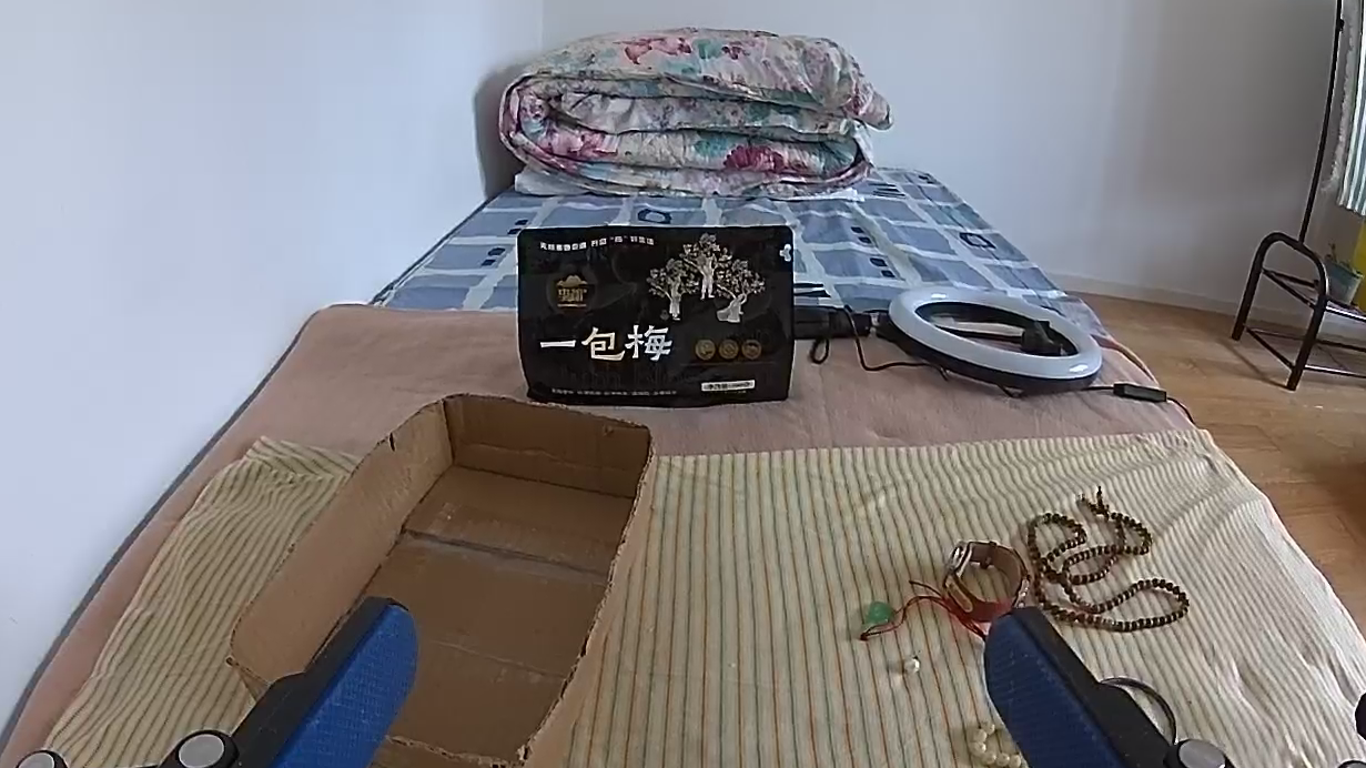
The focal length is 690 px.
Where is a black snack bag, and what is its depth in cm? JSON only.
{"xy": [657, 319], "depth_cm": 58.2}
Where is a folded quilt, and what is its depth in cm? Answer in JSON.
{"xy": [694, 119], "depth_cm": 122.2}
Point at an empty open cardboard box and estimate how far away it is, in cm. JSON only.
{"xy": [472, 590], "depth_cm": 39.4}
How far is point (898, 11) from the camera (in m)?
1.481
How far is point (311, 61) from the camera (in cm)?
61.3
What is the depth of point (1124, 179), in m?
1.658
